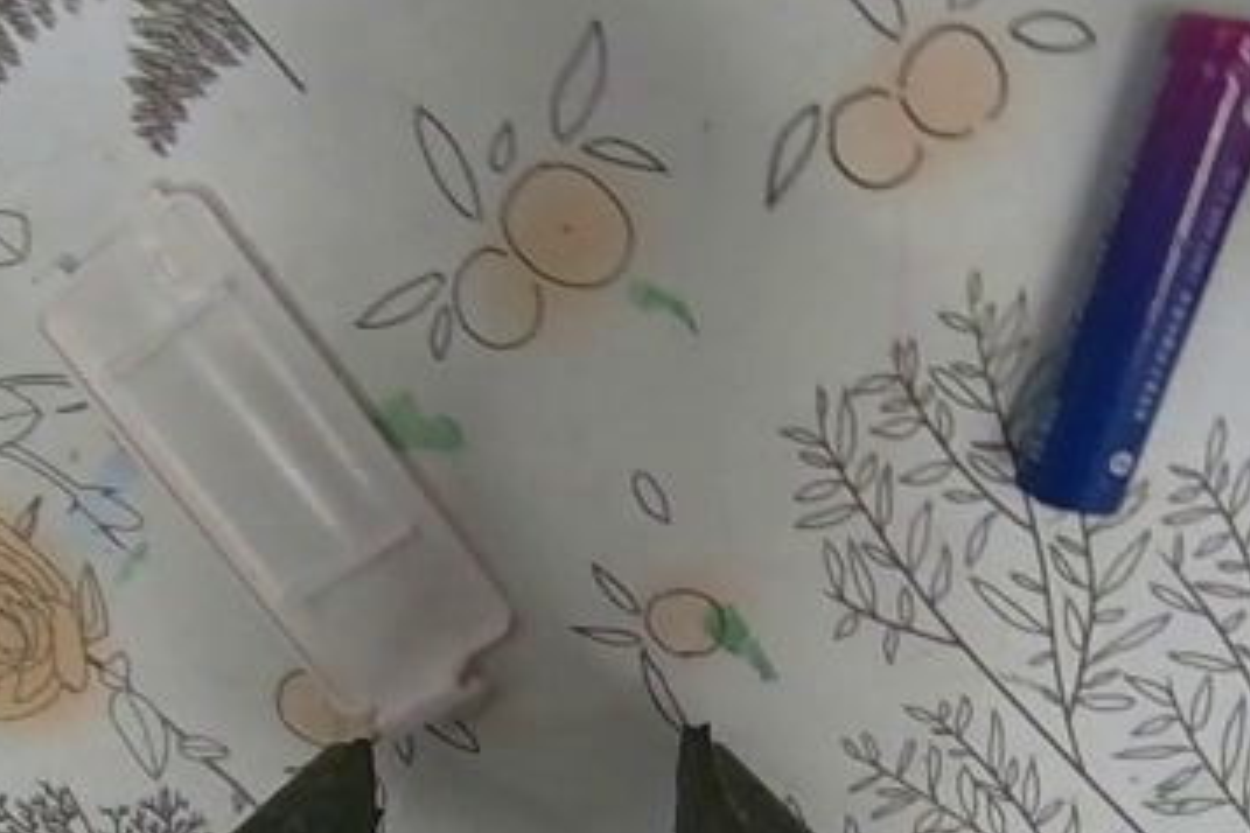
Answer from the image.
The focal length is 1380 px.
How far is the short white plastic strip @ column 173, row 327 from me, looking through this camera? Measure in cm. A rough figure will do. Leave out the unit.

14

